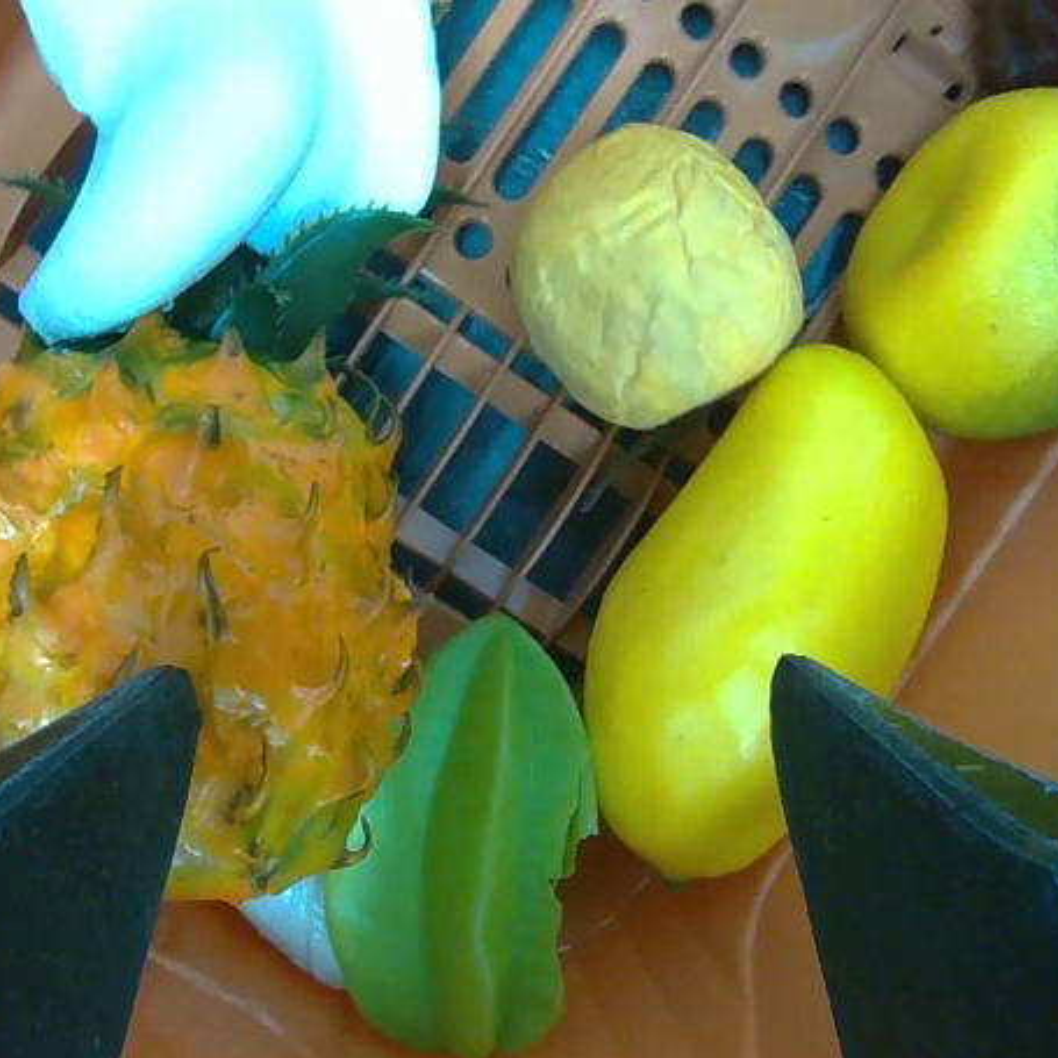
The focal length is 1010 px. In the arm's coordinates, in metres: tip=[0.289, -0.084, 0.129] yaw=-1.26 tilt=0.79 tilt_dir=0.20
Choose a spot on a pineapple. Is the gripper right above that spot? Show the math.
Pineapple: pixel (143, 524)
Spot straight below the gripper: (433, 593)
Offset right in the picture ≈ -0.052 m
Offset up in the picture ≈ 0.023 m
Picture right, in the arm's axes = (cos(yaw), sin(yaw)) = (cos(-1.26), sin(-1.26)) = (0.306, -0.952)
Picture up, in the arm's axes = (-sin(yaw), cos(yaw)) = (0.952, 0.306)
Move = offset right * picture right + offset up * picture up = -0.052 * (0.306, -0.952) + 0.023 * (0.952, 0.306) = (0.006, 0.057) m
New position = tip + move = (0.289, -0.084) + (0.006, 0.057) = (0.295, -0.027) m
Length of the move = sqrt(0.006^2 + 0.057^2) = 0.057 m
Lined up (within 0.02 m)? 0.057 >= 0.02, so no
